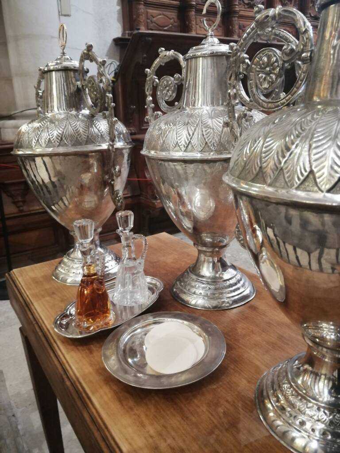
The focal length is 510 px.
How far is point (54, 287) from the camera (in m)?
0.870
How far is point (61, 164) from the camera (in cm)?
82.1
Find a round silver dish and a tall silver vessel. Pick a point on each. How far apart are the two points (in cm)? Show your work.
Round silver dish: pixel (134, 351), depth ≈ 67.4 cm
Tall silver vessel: pixel (75, 151), depth ≈ 81.2 cm
Difference across the image ≈ 30.1 cm
Depth difference = 81.2 − 67.4 = 13.8 cm
Total distance = √(difference across the image² + depth difference²) = √(30.1² + 13.8²) = 33.1 cm
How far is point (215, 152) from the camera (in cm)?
70.2
